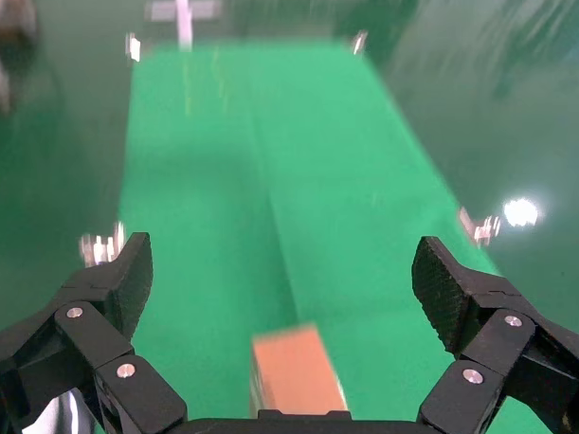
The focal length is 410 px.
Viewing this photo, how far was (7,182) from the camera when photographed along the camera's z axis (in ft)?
4.847

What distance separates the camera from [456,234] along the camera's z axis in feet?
2.263

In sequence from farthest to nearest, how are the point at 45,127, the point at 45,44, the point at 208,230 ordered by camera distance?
the point at 45,44, the point at 45,127, the point at 208,230

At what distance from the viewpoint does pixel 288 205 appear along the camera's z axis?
28.11 inches

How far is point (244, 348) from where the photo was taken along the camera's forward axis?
0.545 metres

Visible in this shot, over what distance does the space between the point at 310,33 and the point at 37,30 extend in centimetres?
151.4

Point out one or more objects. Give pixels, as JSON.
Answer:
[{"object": "box", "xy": [294, 375]}]

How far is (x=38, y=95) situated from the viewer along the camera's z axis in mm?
1826

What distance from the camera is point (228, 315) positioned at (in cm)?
57.6

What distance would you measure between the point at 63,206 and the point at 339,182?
1125mm

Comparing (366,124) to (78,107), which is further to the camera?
(78,107)

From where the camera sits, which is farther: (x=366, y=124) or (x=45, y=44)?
(x=45, y=44)

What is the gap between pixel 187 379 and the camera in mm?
516

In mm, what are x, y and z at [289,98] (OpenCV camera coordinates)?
(-2, -263, 920)

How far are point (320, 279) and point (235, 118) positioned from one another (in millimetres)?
417

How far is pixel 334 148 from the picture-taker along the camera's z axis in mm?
815

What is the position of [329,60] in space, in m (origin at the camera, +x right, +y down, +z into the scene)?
(0.096, -0.383, 1.024)

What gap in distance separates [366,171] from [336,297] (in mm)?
277
